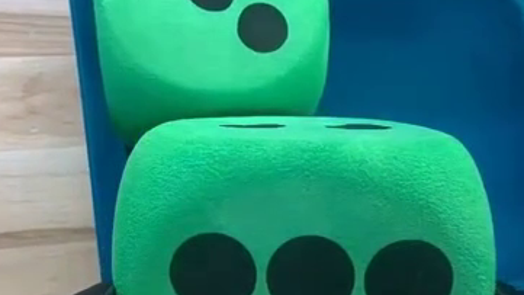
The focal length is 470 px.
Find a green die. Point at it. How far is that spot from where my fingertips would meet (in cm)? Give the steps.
Where the fingertips would meet: at (301, 294), depth ≈ 11.0 cm
Green die: at (304, 253), depth ≈ 9.1 cm
Ahead = object depth − fingertip depth = 9.1 − 11.0 = -1.9 cm
Right of the fingertips ≈ -0.1 cm
Down from the fingertips ≈ -1.1 cm
Distance = √(ahead² + right² + down²) = √((-1.9)² + (-0.1)² + (-1.1)²) = 2.2 cm
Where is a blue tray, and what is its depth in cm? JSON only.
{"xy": [501, 41], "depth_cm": 26.2}
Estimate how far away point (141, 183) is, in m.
0.09
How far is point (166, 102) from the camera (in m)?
0.15
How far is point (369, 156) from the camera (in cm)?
8.8
